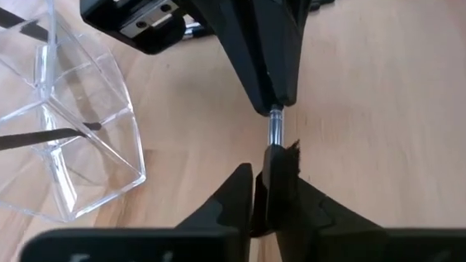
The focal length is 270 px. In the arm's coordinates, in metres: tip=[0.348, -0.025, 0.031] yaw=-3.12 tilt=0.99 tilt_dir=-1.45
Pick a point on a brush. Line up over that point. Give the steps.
Brush: pixel (275, 131)
Going straight down, the gripper lands at: (268, 211)
Error right in the picture ≈ 0.007 m
Error up in the picture ≈ 0.012 m
Picture right, in the arm's axes = (cos(yaw), sin(yaw)) = (cos(-3.12), sin(-3.12)) = (-1.000, -0.022)
Picture up, in the arm's axes = (-sin(yaw), cos(yaw)) = (0.022, -1.000)
Move = error right × picture right + error up × picture up = 0.007 × (-1.000, -0.022) + 0.012 × (0.022, -1.000) = (-0.007, -0.012) m
New position = tip + move = (0.348, -0.025) + (-0.007, -0.012) = (0.341, -0.037) m
Distance to move = √((-0.007)² + (-0.012)²) = 0.014 m
Already lined up (within 0.02 m)? 0.014 < 0.02, so yes
